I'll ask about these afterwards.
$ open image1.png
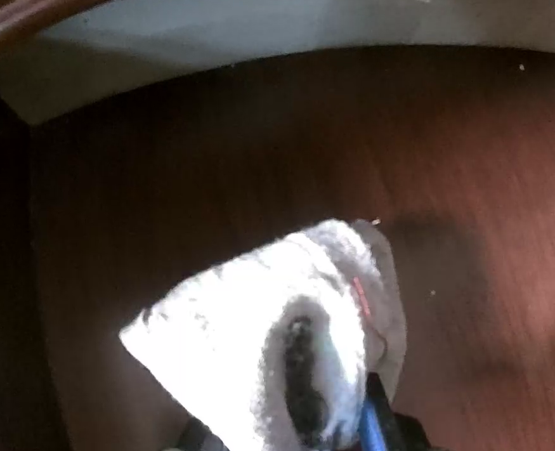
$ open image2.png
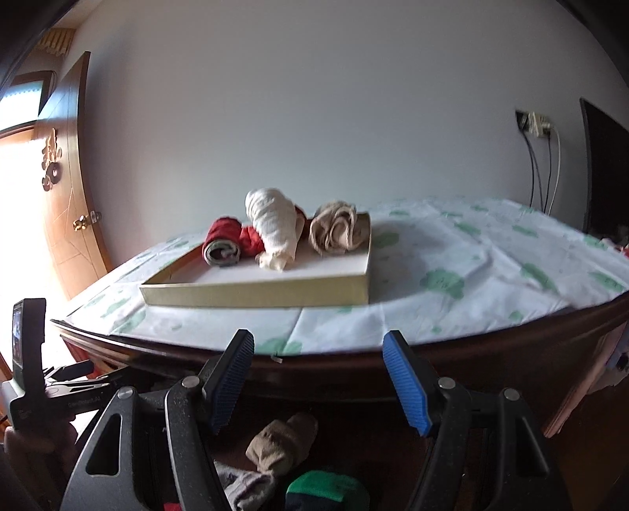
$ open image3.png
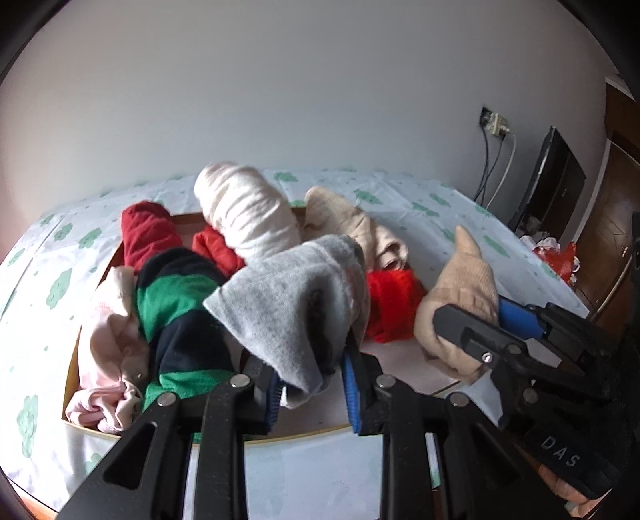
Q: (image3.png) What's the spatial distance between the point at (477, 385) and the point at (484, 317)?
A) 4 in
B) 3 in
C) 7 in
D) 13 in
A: A
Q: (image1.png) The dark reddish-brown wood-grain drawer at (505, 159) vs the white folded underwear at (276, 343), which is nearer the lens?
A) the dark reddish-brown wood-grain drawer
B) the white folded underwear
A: B
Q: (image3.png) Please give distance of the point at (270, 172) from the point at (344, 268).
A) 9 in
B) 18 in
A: B
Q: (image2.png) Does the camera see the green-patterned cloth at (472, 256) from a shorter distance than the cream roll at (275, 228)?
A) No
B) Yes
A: B
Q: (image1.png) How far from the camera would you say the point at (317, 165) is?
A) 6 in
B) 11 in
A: A
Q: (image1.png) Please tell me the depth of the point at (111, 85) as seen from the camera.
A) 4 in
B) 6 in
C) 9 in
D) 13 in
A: B
